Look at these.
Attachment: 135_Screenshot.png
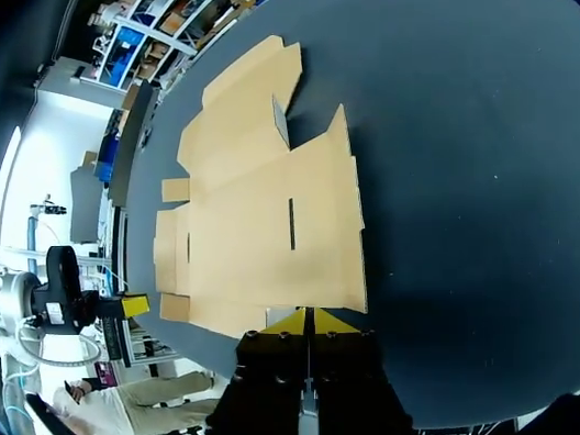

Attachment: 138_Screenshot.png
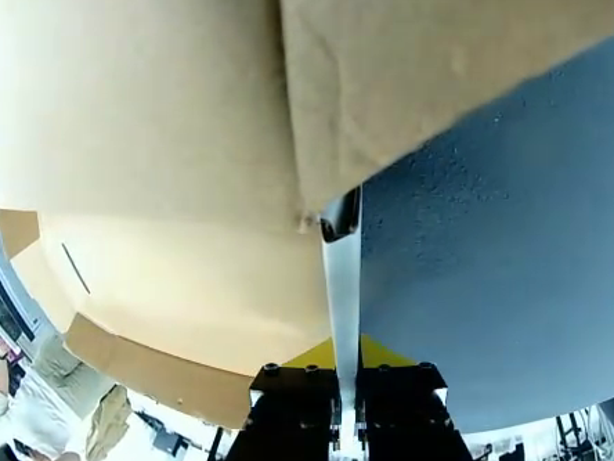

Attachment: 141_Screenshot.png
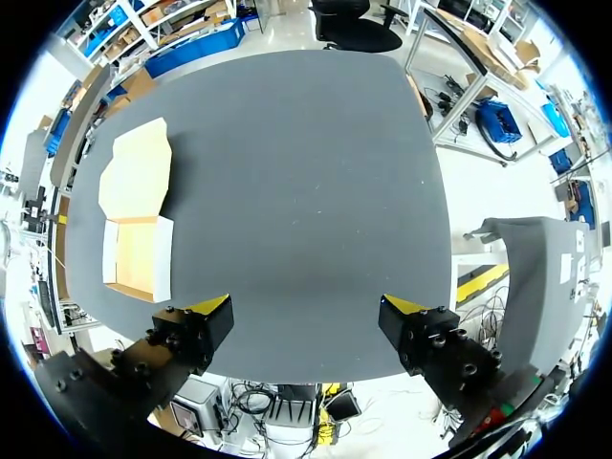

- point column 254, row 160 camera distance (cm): 30.4
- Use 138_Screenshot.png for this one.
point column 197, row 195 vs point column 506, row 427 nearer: point column 197, row 195
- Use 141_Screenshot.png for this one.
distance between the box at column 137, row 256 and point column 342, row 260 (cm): 38.9
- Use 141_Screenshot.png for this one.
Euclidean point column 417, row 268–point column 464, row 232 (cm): 107.1
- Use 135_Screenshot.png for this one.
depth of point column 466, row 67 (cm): 11.3
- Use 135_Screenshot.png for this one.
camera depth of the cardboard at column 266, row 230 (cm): 21.6
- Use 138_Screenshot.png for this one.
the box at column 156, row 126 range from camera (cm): 9.4
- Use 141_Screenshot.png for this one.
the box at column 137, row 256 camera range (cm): 29.1
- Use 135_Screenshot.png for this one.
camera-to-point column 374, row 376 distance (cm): 5.7
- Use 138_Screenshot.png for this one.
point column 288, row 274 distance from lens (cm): 11.4
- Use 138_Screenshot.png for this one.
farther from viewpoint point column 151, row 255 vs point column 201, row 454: point column 201, row 454
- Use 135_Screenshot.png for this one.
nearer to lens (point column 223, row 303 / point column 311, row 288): point column 311, row 288
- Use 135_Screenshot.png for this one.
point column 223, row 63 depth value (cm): 37.7
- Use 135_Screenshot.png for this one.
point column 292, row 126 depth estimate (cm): 21.6
